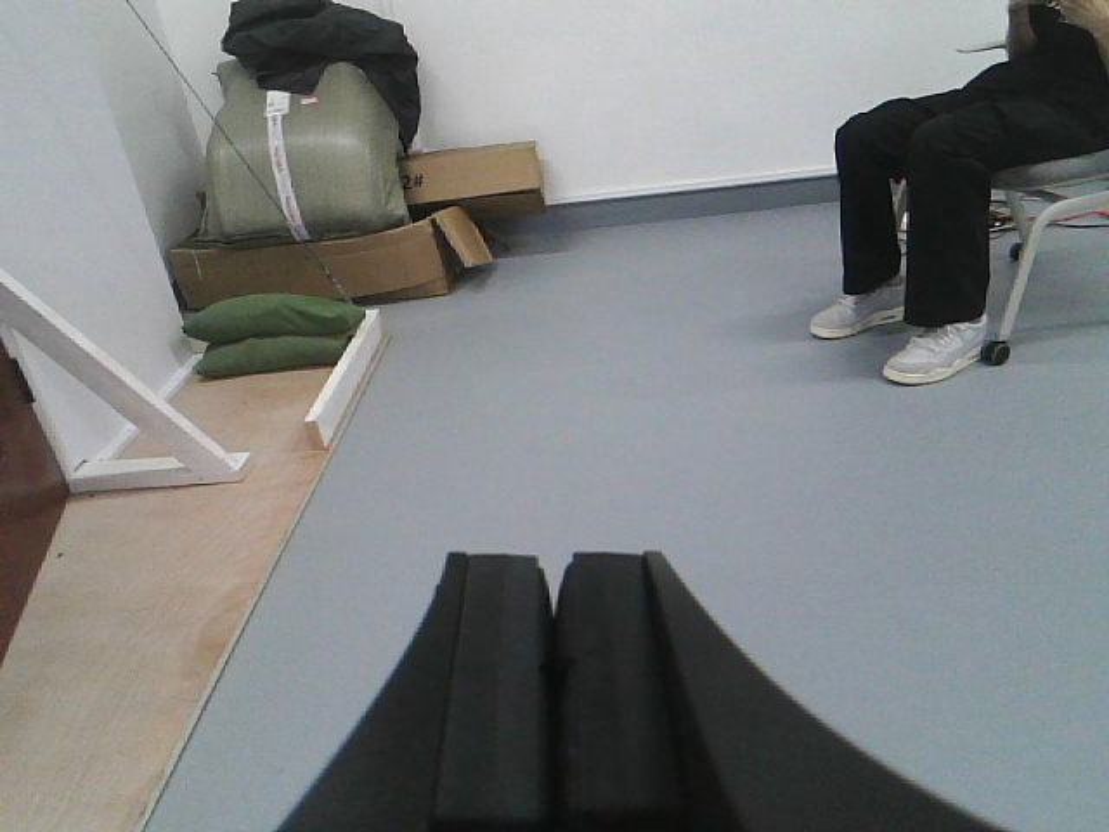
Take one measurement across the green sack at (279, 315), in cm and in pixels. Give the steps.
Real size ≈ 48.0 cm
Edge pixels: (185, 323), (363, 309)
Size in pixels = √((363 − 185)² + (323 − 309)²) = 179 px
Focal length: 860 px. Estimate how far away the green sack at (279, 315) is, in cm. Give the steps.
Depth = focal length × real size ÷ size in pixels = 860 × 48.0 ÷ 179 = 230.6 cm
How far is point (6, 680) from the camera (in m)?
1.422
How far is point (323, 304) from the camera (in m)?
2.362
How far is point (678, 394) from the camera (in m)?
2.041
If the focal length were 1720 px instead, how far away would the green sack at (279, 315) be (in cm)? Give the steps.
Depth = focal length × real size ÷ size in pixels = 1720 × 48.0 ÷ 179 = 461.2 cm
